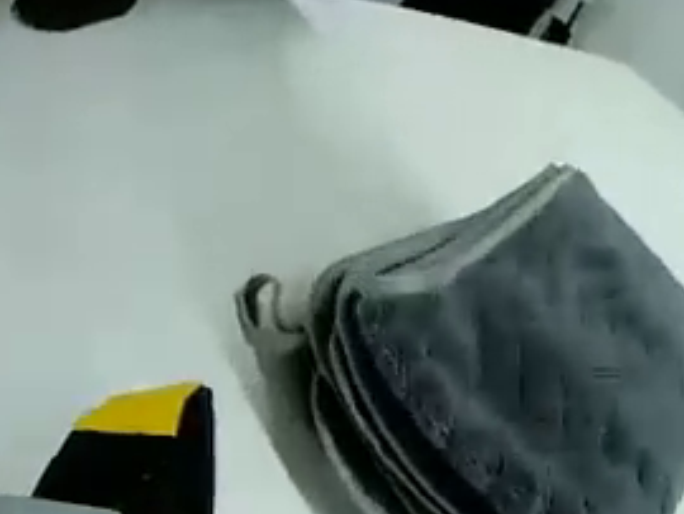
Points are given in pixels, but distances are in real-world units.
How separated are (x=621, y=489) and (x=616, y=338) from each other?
0.071 metres

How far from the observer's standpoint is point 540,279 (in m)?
0.218

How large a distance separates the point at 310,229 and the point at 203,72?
15.3 centimetres

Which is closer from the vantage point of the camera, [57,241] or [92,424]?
[92,424]

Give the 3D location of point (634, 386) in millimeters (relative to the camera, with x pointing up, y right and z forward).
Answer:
(-56, 112, 187)

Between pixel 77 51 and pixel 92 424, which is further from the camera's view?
pixel 77 51

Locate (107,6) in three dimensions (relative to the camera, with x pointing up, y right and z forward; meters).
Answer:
(0.175, -0.185, 0.344)

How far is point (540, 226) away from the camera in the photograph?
231 millimetres

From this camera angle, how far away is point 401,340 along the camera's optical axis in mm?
169

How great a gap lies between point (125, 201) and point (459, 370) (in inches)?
7.09

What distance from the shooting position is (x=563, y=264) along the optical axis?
0.733ft

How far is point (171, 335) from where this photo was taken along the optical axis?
217 mm

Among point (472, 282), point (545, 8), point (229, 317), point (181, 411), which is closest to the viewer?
point (181, 411)

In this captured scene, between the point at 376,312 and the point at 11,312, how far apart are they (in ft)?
0.488

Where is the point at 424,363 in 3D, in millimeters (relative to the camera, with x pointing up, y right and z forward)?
(-34, 25, 167)

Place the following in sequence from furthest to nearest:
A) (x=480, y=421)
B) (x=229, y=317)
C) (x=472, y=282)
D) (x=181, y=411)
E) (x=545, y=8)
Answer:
(x=545, y=8) > (x=229, y=317) > (x=472, y=282) > (x=480, y=421) > (x=181, y=411)

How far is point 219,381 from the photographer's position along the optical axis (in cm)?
21.1

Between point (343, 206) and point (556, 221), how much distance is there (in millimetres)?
128

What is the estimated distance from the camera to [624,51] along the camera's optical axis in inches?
89.05

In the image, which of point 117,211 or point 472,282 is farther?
point 117,211

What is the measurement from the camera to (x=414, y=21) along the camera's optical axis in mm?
599

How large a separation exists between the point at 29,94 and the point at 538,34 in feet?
8.855

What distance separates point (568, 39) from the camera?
2456mm
